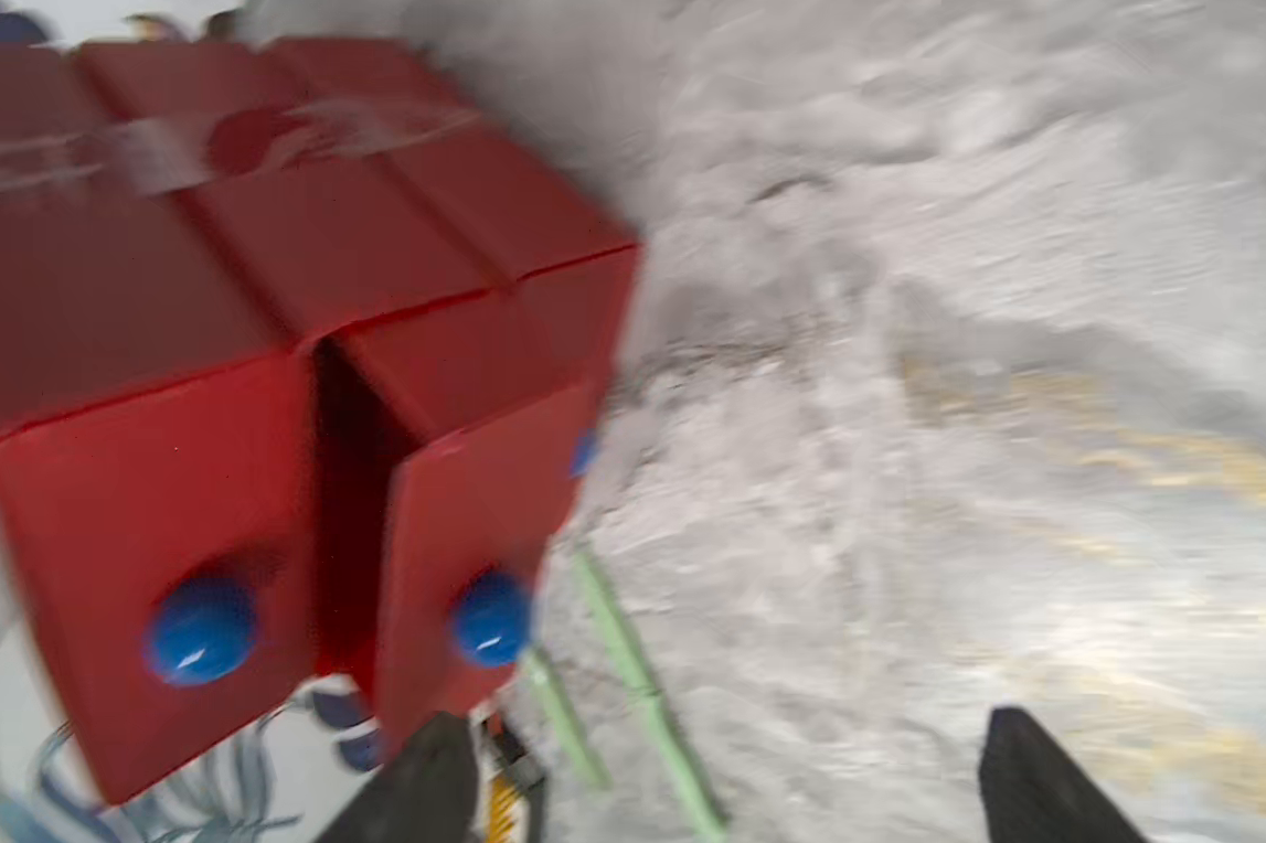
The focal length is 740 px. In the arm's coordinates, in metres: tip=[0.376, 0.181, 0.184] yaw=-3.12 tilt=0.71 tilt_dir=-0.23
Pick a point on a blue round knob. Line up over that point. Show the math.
Blue round knob: pixel (201, 640)
Spot straight below the gripper: (1105, 376)
Gap right in the image ≈ -0.208 m
Gap up in the image ≈ -0.082 m
Image right, in the arm's axes = (cos(yaw), sin(yaw)) = (cos(-3.12), sin(-3.12)) = (-1.000, -0.022)
Image up, in the arm's axes = (-sin(yaw), cos(yaw)) = (0.022, -1.000)
Move = gap right * image right + gap up * image up = -0.208 * (-1.000, -0.022) + (-0.082) * (0.022, -1.000) = (0.206, 0.087) m
Goal = tip + move = (0.376, 0.181) + (0.206, 0.087) = (0.582, 0.268) m
Length of the move = sqrt(0.206^2 + 0.087^2) = 0.224 m
Lined up to begin with (within 0.02 m)? 0.224 >= 0.02, so no
